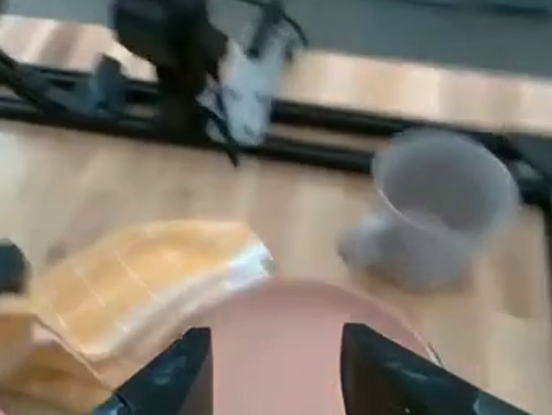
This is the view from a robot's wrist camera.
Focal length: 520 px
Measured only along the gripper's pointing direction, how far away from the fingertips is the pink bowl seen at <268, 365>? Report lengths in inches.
10.0 inches or so.
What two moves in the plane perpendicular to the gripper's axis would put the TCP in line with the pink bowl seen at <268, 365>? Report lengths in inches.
Move 1.1 inches to the right and 6.1 inches down.
